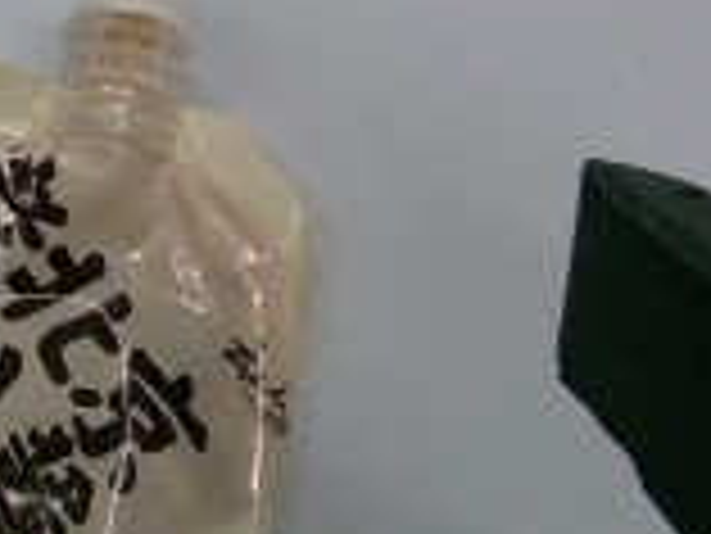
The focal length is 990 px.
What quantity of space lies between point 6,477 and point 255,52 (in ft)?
0.308

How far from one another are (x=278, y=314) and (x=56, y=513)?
1.87 inches

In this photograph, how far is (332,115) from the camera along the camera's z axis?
0.613 feet

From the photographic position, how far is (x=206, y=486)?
147mm

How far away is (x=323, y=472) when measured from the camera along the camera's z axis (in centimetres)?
15.4

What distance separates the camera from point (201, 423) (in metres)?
0.151

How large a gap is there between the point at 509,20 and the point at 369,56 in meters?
0.035

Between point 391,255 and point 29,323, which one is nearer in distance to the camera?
point 29,323

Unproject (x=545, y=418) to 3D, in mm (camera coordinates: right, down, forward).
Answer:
(29, 24, 168)

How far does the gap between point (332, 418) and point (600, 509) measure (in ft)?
0.141

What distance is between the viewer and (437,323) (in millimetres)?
171

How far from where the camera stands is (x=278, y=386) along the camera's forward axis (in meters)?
0.158

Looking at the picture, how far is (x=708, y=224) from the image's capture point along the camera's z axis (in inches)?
3.57

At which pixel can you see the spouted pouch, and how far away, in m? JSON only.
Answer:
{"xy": [120, 368], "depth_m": 0.152}

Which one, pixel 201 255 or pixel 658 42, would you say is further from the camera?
pixel 658 42

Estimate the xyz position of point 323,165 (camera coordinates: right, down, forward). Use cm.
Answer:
(-0.6, -1.9, 18.1)

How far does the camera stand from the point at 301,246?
171 millimetres

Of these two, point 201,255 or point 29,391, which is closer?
point 29,391
